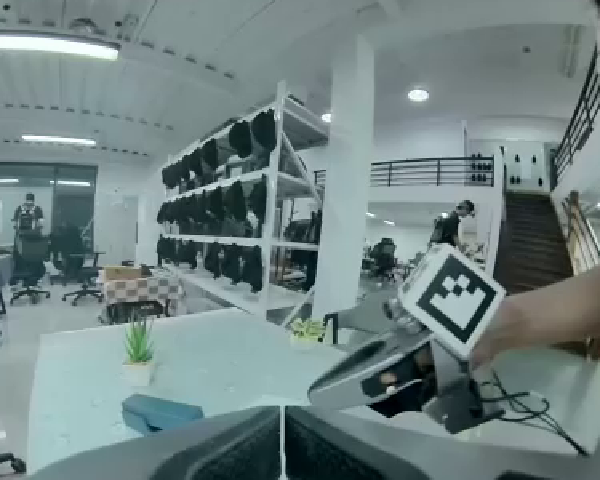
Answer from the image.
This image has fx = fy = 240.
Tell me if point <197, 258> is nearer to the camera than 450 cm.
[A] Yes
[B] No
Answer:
A
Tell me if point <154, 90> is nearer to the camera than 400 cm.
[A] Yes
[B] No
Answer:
A
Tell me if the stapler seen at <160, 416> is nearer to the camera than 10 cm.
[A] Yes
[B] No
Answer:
B
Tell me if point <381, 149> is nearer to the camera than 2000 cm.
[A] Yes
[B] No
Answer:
A
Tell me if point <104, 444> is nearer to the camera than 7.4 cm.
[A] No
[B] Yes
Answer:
A
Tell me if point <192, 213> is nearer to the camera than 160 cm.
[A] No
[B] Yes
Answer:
A
